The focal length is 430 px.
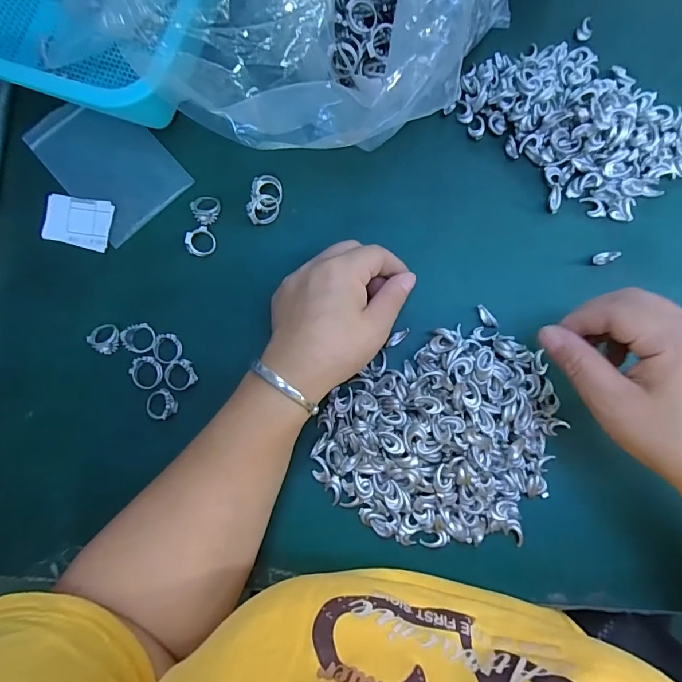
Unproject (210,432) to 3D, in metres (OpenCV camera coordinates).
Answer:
(-0.080, 0.057, 0.266)

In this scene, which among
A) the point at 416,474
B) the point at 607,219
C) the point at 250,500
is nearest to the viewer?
the point at 250,500

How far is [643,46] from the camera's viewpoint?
34.5cm

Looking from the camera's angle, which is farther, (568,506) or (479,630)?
(568,506)

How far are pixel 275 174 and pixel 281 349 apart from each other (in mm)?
149

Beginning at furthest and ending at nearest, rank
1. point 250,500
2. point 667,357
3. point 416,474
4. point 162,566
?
1. point 416,474
2. point 250,500
3. point 162,566
4. point 667,357

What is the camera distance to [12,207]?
33.4 cm

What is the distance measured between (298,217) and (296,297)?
9.3cm

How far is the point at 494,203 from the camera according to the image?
13.05 inches

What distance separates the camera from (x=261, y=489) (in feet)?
0.88

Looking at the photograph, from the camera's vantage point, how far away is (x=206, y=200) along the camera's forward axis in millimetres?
333

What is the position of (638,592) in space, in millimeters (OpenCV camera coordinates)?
(197, 167, 288)

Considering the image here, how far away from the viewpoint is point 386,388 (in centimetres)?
30.7

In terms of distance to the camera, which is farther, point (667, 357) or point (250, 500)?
point (250, 500)

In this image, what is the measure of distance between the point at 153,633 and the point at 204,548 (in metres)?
0.05

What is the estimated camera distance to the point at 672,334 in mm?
212

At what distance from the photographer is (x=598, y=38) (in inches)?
13.50

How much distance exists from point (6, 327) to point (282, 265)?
0.22 meters

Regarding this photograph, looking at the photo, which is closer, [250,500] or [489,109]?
[250,500]

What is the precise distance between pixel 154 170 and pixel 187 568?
283 millimetres

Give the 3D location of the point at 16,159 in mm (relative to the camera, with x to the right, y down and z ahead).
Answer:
(-252, -141, 337)

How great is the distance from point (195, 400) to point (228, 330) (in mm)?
57

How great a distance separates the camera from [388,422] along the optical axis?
294 mm
